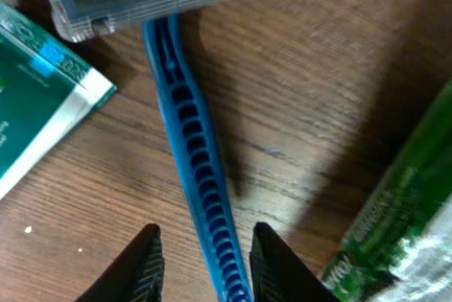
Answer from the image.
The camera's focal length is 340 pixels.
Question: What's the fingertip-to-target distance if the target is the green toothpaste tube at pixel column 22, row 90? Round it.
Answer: 0.06 meters

